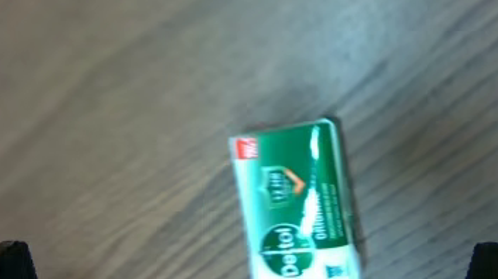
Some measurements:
<question>If the hand keeps moving straight where it points, how far until the fingertips are level with the green packet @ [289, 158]?</question>
<answer>12.8 cm</answer>
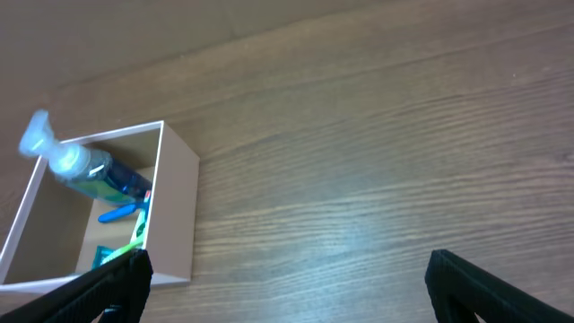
<question>If the hand keeps moving straight where it points, how far until the fingertips are level with the bottle?</question>
<answer>24.4 cm</answer>
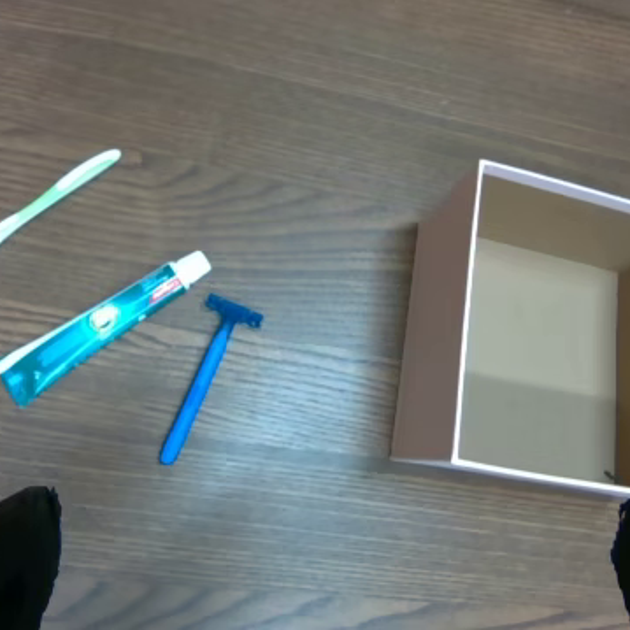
<question>If the hand keeps moving straight where it points, how far until the fingertips are level with the white cap?</question>
<answer>28.4 cm</answer>
